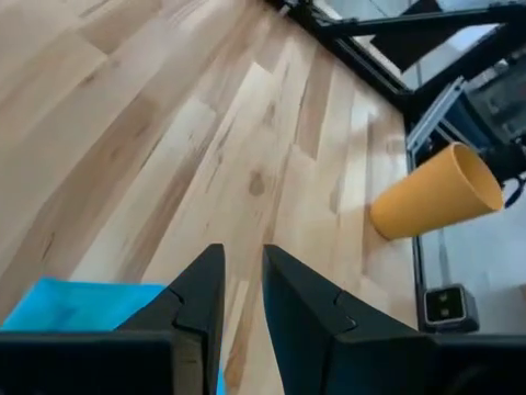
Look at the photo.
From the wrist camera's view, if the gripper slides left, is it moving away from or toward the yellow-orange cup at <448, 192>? Away from
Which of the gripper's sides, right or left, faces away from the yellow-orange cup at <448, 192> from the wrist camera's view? Left
